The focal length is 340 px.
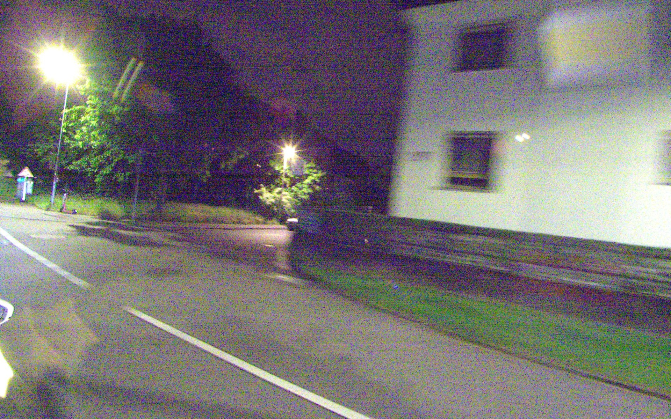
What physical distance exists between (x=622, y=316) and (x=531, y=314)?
1369 millimetres

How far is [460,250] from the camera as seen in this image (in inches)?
296

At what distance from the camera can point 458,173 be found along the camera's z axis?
8.95m

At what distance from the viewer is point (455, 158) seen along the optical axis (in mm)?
9185

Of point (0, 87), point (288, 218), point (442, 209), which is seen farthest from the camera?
point (0, 87)

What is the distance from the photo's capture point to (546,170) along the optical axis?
7.90m

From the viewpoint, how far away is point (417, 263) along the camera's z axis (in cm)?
755

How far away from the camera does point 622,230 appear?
7.22 m

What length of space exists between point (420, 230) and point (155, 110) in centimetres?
1490

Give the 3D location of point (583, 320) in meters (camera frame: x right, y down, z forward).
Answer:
(4.36, 1.74, 6.11)

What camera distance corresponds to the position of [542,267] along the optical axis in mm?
6673

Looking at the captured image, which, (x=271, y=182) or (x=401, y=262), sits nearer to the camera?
(x=401, y=262)

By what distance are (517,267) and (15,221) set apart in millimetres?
17655

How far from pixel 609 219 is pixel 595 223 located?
0.26 metres

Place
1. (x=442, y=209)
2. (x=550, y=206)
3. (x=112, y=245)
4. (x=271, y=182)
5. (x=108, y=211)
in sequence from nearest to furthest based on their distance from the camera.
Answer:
1. (x=550, y=206)
2. (x=442, y=209)
3. (x=112, y=245)
4. (x=108, y=211)
5. (x=271, y=182)

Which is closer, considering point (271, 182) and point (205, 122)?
point (205, 122)

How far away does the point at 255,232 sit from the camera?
70.3 feet

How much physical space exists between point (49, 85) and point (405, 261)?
3906cm

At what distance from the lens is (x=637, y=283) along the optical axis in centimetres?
591

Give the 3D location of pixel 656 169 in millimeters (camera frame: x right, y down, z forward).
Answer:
(6535, -965, 7061)

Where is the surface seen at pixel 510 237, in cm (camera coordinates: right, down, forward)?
(345, 35, 687)

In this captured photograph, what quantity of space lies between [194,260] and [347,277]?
4100 millimetres

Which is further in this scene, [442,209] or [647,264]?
[442,209]
